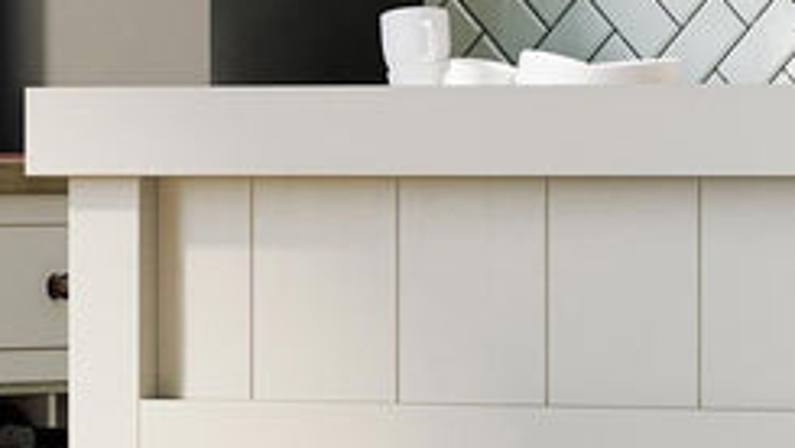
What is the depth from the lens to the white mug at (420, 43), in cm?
830.8
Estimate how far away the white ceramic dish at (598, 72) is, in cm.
716.1
